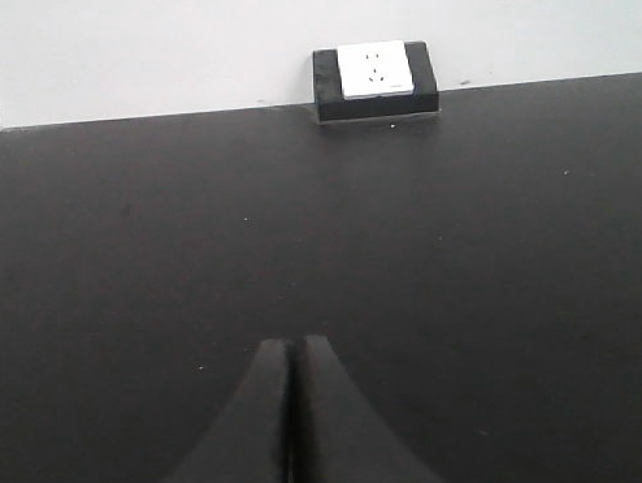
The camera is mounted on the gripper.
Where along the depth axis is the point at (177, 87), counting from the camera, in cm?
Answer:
82.7 centimetres or so.
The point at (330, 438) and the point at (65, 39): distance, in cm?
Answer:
Just about 82.2 centimetres.
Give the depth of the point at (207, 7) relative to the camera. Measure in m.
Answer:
0.782 metres from the camera.
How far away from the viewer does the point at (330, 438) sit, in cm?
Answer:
Looks like 8.3 centimetres.
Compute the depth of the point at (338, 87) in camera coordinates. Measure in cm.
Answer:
The point at (338, 87) sits about 76.9 centimetres away.
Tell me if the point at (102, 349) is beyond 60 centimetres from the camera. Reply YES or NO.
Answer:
NO
